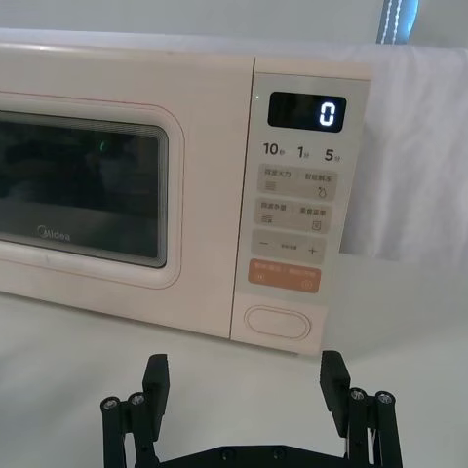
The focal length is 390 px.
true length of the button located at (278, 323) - 6 centimetres.
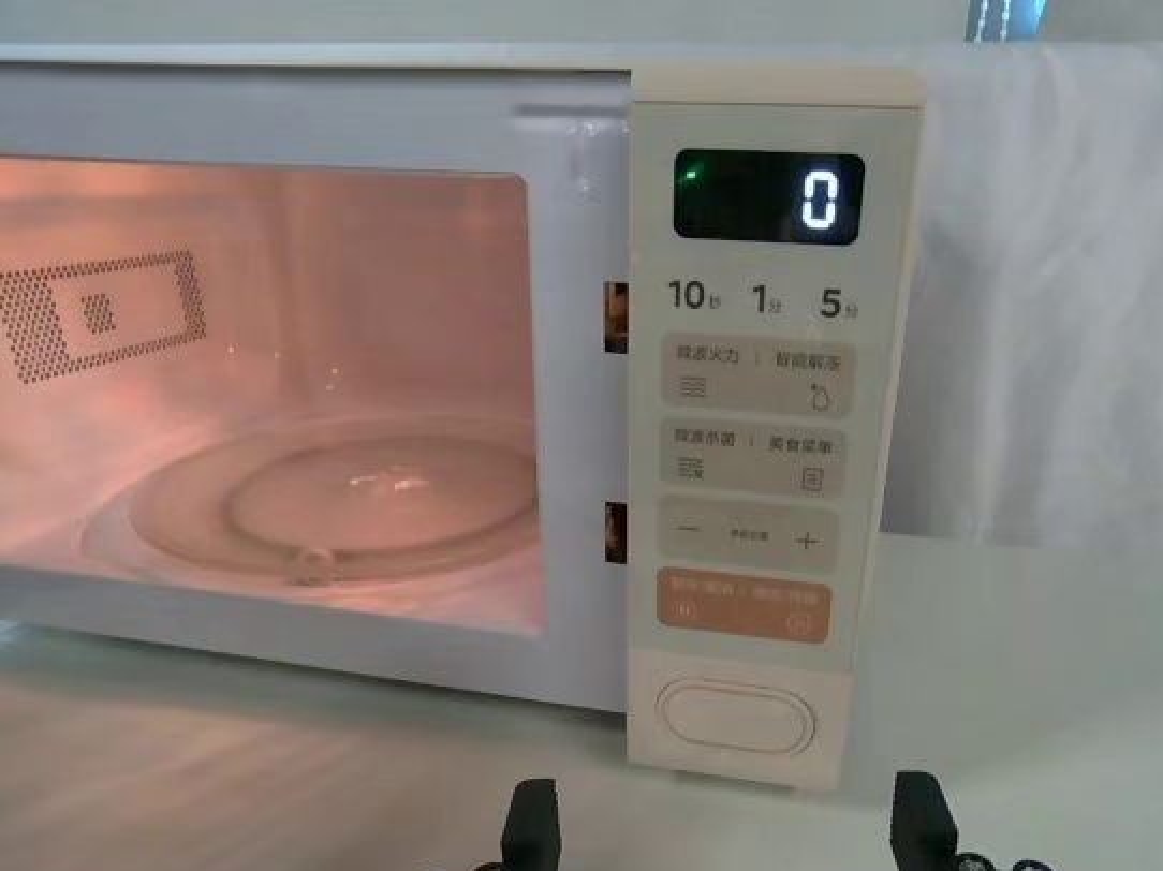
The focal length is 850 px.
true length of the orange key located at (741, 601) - 6 centimetres.
